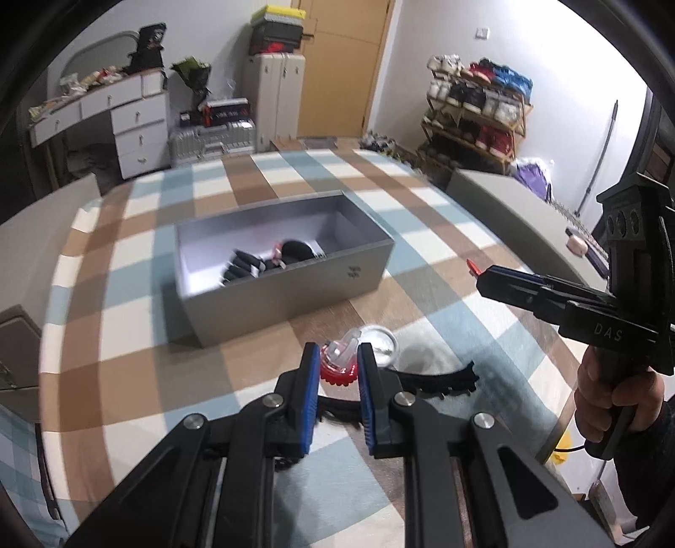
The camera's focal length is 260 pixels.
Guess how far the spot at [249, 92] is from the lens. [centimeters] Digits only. 125.0
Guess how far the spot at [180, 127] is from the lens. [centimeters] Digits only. 100.9
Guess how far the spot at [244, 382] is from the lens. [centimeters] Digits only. 18.1
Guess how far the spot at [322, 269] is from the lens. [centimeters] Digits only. 20.0
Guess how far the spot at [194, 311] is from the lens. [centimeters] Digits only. 16.0
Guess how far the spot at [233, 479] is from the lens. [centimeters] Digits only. 4.3
